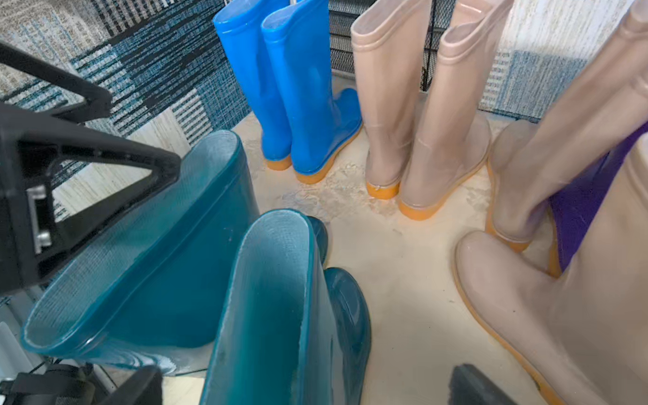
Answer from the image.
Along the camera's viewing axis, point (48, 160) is 13 centimeters out.
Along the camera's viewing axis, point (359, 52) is 35 centimeters out.
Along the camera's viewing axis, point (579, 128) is 33 centimeters out.
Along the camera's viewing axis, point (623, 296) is 22 centimeters out.
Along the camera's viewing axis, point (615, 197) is 22 centimeters out.
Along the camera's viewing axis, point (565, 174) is 35 centimeters out.
